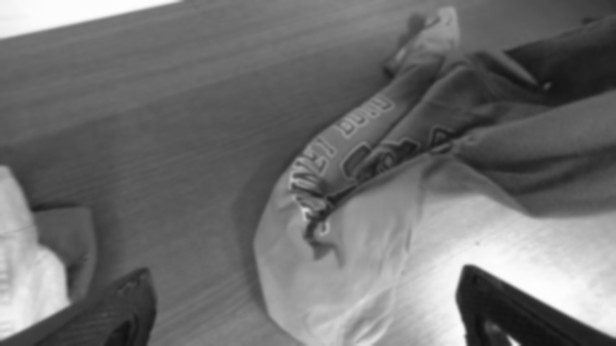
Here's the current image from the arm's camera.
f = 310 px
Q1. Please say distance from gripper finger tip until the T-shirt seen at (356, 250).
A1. 21.6 centimeters

